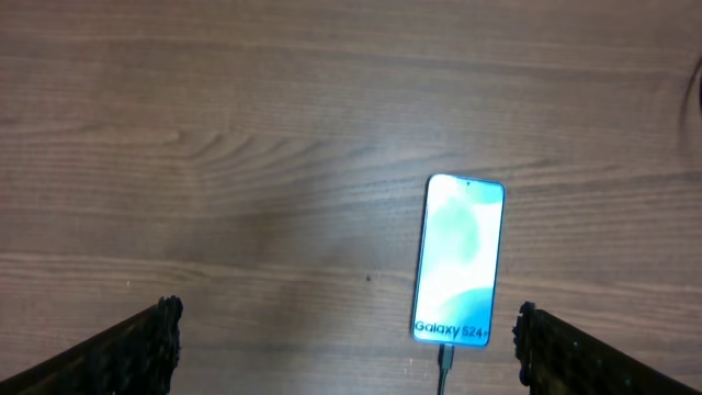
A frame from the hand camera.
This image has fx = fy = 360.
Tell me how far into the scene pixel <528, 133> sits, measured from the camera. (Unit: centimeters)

Estimated at 35.6cm.

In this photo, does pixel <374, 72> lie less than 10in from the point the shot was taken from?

no

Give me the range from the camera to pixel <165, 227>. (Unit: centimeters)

The depth is 32.9cm.

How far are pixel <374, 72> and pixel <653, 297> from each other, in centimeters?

Roughly 35.9cm.

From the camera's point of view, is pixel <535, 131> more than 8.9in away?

yes

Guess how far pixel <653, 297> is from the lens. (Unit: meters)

Depth: 0.355m.

